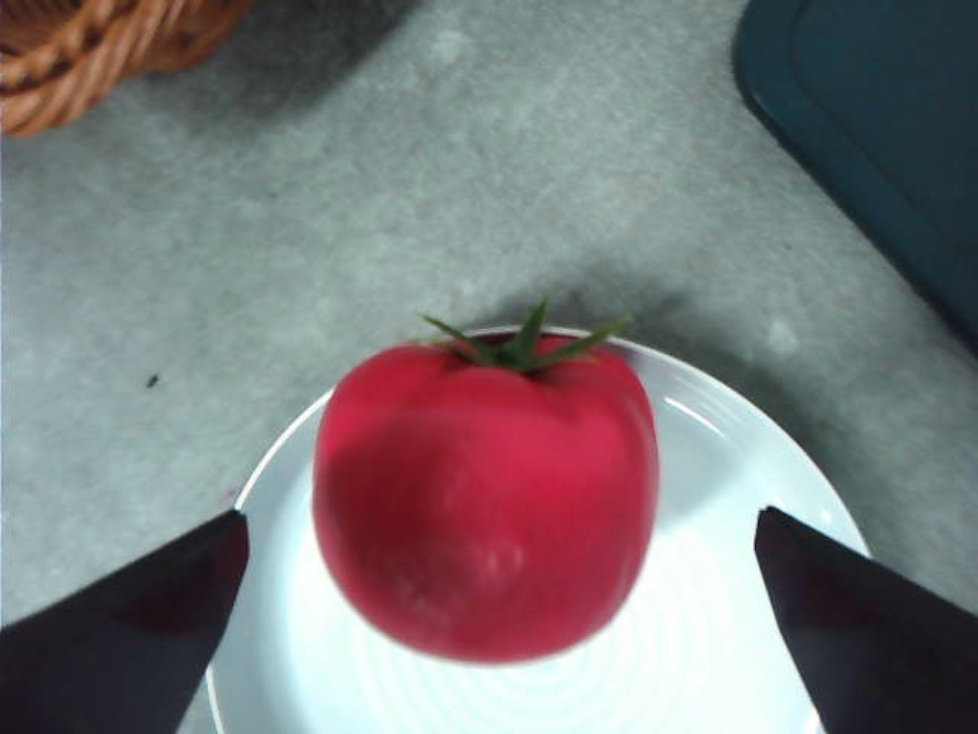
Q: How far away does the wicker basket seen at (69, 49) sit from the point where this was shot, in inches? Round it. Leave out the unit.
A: 6
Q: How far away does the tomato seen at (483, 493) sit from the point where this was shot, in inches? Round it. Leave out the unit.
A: 5
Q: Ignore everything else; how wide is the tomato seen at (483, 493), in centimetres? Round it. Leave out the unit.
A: 7
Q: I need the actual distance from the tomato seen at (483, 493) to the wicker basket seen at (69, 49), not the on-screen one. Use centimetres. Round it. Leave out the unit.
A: 12
